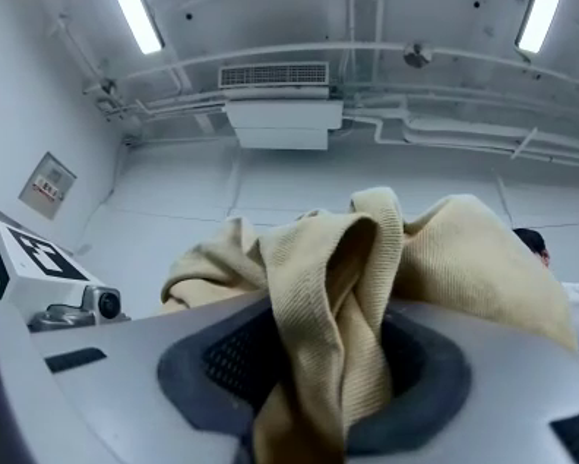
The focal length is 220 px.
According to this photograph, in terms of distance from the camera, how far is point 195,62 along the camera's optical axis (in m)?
1.33

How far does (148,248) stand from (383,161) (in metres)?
2.42

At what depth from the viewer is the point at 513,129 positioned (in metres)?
1.12

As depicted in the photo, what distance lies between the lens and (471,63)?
1.30 m

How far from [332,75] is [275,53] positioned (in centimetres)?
55.8

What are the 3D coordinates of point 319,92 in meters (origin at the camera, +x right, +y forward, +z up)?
(0.204, 1.402, 1.016)

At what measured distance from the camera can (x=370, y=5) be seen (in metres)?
1.04

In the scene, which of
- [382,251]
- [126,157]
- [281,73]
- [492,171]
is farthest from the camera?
[126,157]

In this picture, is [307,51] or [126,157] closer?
[307,51]

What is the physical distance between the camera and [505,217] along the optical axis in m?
1.48

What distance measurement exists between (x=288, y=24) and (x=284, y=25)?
0.133 ft

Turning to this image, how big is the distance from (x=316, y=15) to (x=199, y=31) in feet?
3.52

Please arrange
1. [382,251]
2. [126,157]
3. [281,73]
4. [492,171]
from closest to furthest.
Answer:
[382,251] → [281,73] → [492,171] → [126,157]

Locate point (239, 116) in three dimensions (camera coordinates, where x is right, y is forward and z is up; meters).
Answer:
(-0.447, 1.669, 0.942)

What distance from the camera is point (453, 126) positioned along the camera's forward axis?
4.141ft

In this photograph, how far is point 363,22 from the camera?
118.4cm

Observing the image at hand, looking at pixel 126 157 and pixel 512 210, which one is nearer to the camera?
pixel 512 210

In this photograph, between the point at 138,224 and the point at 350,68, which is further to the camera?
the point at 138,224

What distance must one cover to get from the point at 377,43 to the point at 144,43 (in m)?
1.64

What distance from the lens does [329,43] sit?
3.510 ft

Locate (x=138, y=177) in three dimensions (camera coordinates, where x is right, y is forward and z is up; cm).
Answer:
(-183.9, 238.7, 56.6)

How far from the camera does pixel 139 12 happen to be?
2.808 ft

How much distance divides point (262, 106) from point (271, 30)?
0.72 m
